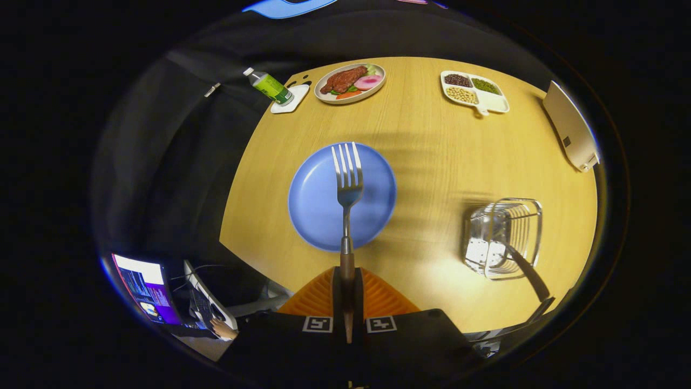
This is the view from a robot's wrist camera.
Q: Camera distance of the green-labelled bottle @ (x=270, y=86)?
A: Roughly 363 mm
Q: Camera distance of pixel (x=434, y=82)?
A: Roughly 290 mm
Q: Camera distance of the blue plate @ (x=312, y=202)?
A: Roughly 323 mm
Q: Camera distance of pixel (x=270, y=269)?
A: Roughly 342 mm
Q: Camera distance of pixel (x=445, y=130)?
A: Roughly 263 mm
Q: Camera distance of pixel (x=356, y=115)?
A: Roughly 346 mm
